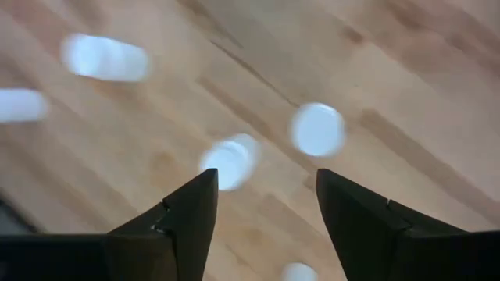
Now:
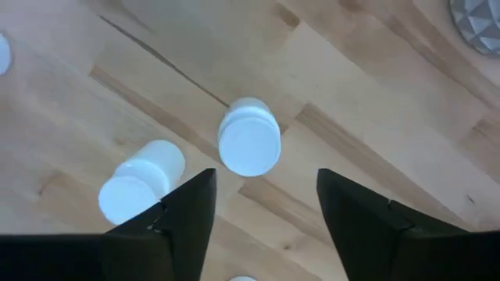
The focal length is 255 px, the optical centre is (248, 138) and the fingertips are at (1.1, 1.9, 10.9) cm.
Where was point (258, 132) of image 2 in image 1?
[325, 121]
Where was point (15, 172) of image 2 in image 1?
[135, 150]
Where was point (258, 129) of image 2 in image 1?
[324, 120]
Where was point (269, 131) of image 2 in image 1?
[334, 121]
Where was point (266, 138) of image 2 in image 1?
[330, 129]
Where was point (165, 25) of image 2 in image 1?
[255, 44]
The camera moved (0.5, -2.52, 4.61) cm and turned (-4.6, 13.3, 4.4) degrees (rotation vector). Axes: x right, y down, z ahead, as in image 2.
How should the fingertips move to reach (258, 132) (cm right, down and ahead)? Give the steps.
Match in image 1: (325, 121)
Lens distortion: small
With the camera's turn undone = (325, 121) rotated by (4.6, -13.3, -4.4) degrees = (262, 98)
Disparity in y = 98 − 132 = -34 px
Pixels from centre = 98 − 138 = -40 px
Depth = (focal length × move down − pixels from centre × move ahead) ÷ disparity = (255 × (-2.52) − (-40) × 4.61) ÷ (-34) = (-642.6 − (-184.4)) ÷ (-34) = -458.2 ÷ (-34) = 13.5 cm
Right of the camera = (x − centre x) × depth ÷ focal length = (258 − 248) × 13.5 ÷ 255 = 0.5 cm
Down from the camera = (y − centre y) × depth ÷ focal length = (132 − 138) × 13.5 ÷ 255 = -0.3 cm
From the fingertips = (right, down, depth) − fingertips = (0.5, -0.3, 13.5) − (1.1, 1.9, 10.9) = (-0.6, -2.2, 2.6) cm
If I closed now, would that point be between the fingertips? no
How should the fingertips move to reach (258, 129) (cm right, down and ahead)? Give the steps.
Match in image 1: (324, 120)
Lens distortion: small
With the camera's turn undone = (324, 120) rotated by (4.6, -13.3, -4.4) degrees = (261, 97)
Disparity in y = 97 − 129 = -32 px
Pixels from centre = 97 − 138 = -41 px
Depth = (focal length × move down − pixels from centre × move ahead) ÷ disparity = (255 × (-2.52) − (-41) × 4.61) ÷ (-32) = (-642.6 − (-189.01)) ÷ (-32) = -453.59 ÷ (-32) = 14.2 cm
Right of the camera = (x − centre x) × depth ÷ focal length = (258 − 248) × 14.2 ÷ 255 = 0.6 cm
Down from the camera = (y − centre y) × depth ÷ focal length = (129 − 138) × 14.2 ÷ 255 = -0.5 cm
From the fingertips = (right, down, depth) − fingertips = (0.6, -0.5, 14.2) − (1.1, 1.9, 10.9) = (-0.5, -2.4, 3.3) cm
If I closed now, would that point be between the fingertips? no
